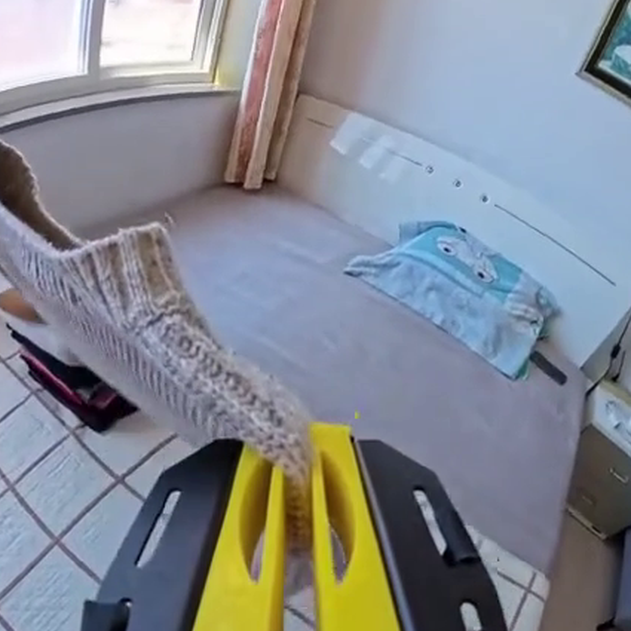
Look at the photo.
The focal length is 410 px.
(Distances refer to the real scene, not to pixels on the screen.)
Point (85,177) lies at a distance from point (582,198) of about 7.7 ft.
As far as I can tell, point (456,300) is 6.2 ft from the camera.
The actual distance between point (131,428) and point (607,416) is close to 7.1 ft.
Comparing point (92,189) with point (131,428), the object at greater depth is point (92,189).
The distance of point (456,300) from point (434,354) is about 1.1 ft.
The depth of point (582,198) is 6.2 ft.
